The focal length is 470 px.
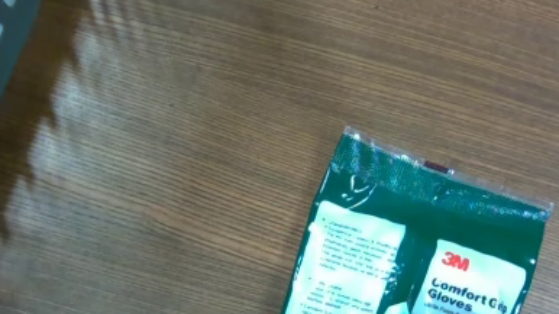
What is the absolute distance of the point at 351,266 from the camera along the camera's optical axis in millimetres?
268

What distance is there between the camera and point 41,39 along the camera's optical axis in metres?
0.283

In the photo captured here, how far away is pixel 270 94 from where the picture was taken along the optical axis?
29.0cm

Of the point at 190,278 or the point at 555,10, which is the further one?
the point at 555,10

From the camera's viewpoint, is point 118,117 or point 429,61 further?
point 429,61

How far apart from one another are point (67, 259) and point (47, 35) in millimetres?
136

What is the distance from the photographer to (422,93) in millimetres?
298

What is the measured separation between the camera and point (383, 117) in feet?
0.964

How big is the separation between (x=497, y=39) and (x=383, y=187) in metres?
0.122

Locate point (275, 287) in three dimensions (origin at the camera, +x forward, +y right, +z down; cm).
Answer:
(27.6, -0.2, 7.8)

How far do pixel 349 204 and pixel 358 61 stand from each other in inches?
3.52

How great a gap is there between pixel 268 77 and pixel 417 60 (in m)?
0.094

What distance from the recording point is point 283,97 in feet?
0.952

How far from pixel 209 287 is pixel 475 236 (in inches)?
6.31

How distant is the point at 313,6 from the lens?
299mm

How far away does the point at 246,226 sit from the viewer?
27.9 cm

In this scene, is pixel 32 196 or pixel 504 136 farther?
pixel 504 136

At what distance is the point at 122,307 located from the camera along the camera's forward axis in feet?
0.878

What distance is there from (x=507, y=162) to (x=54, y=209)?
27.7cm

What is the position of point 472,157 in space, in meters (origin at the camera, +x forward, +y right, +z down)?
(0.296, 0.119, 0.000)

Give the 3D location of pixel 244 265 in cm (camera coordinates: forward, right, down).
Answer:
(27.6, -2.1, 6.5)
